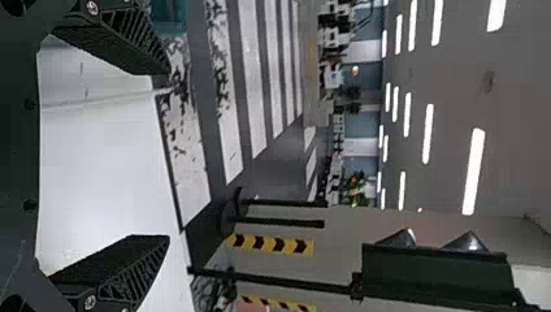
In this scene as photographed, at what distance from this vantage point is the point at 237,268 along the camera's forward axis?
2.641m

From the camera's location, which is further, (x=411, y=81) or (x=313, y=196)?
(x=313, y=196)

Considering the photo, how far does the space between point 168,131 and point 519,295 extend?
6.807ft

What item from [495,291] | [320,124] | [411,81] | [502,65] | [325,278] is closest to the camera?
[495,291]

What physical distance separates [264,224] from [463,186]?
3.206 meters

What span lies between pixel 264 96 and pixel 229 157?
4.291 ft

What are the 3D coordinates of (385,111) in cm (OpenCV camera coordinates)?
(472.2, -187.9, 1211.7)

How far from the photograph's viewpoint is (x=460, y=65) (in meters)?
4.199

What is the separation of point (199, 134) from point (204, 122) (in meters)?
0.121

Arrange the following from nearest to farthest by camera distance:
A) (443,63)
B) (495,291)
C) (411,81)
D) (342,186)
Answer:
1. (495,291)
2. (443,63)
3. (411,81)
4. (342,186)

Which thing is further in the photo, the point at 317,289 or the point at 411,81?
the point at 411,81

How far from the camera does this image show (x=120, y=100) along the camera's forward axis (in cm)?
44.3

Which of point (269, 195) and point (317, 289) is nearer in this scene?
point (317, 289)

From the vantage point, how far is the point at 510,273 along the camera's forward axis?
1383 millimetres

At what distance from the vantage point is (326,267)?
2.408m

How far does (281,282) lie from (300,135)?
15.880 ft

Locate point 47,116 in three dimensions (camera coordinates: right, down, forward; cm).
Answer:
(-27.7, -4.7, 33.9)

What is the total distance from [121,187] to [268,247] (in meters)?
2.175

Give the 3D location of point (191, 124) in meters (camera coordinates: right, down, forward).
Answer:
(-0.600, -0.219, 2.014)

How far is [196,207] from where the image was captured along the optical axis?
6.866 ft

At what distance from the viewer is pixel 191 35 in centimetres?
198.9

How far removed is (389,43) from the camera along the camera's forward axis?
37.531 ft

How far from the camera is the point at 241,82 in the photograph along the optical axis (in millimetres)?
2900
